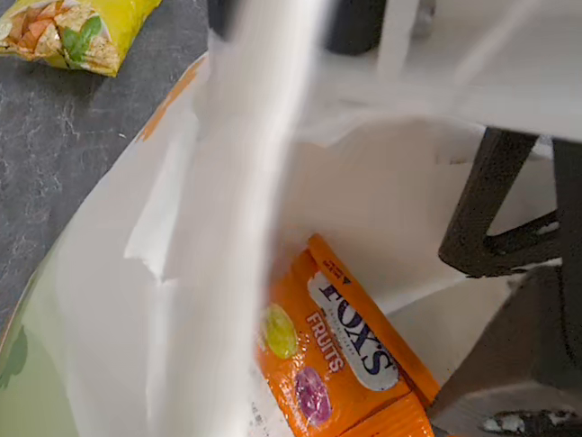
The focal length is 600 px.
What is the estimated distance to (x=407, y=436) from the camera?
0.211 meters

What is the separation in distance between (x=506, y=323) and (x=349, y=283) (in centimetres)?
9.5

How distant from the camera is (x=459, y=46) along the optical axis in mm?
106

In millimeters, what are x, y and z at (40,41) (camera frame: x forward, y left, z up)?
(448, 202, 132)

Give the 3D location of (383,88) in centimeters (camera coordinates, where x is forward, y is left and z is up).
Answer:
(10.5, -1.4, 2.0)

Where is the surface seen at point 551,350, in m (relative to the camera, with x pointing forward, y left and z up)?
(0.115, -0.042, -0.021)

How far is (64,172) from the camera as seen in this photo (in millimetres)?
436

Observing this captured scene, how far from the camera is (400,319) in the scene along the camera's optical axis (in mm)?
246

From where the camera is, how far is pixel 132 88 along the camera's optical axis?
483mm

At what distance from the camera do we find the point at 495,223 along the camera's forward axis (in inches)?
7.77

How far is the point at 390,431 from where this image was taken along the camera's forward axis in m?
0.211

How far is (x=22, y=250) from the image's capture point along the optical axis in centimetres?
40.1

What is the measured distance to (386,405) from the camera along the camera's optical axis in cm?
21.4
